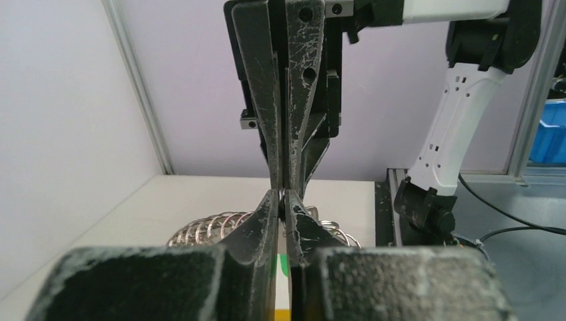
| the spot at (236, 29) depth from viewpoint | 16.6 centimeters |
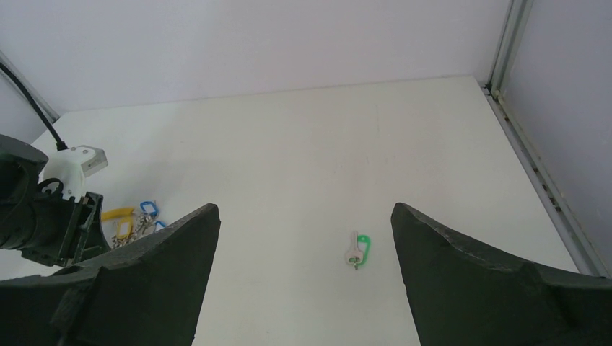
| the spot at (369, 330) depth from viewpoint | 36.1 centimeters |
